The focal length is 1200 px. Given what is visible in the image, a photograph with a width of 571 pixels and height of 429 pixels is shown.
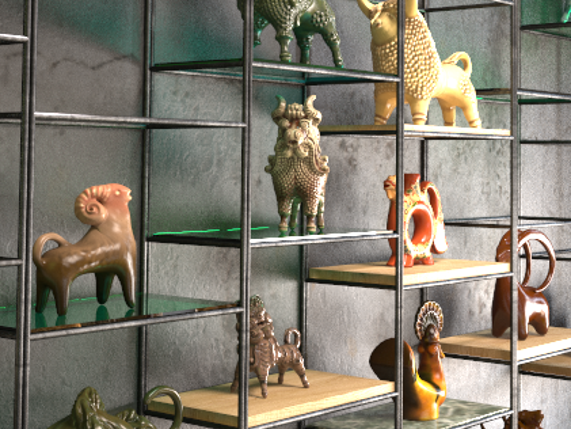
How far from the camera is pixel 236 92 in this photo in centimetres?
258

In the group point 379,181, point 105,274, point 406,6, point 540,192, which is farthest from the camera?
point 540,192

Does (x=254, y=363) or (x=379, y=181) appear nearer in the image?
(x=254, y=363)

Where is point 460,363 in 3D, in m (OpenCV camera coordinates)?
(0.48, 0.40, 3.31)

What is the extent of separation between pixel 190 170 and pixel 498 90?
93 cm

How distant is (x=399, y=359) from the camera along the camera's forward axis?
8.55ft

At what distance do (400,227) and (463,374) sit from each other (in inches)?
34.1

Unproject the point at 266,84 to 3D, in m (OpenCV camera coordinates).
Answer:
(-0.04, -0.29, 2.66)

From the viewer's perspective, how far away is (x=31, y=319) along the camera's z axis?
1.97m

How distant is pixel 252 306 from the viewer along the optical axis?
243 cm

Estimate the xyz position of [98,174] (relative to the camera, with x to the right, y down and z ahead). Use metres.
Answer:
(-0.36, -0.08, 2.29)

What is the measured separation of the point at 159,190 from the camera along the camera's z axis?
7.93ft

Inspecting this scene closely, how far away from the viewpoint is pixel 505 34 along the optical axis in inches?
136

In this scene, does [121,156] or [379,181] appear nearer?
[121,156]

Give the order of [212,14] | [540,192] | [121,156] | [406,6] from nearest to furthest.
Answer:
[121,156]
[212,14]
[406,6]
[540,192]

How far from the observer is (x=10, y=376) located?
216cm

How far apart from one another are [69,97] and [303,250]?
0.75m

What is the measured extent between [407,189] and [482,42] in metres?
0.72

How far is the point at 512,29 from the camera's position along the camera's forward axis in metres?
2.95

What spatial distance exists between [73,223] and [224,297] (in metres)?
0.45

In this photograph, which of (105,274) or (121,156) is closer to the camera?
(105,274)

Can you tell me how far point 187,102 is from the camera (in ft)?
8.10

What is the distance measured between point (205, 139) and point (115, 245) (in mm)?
487
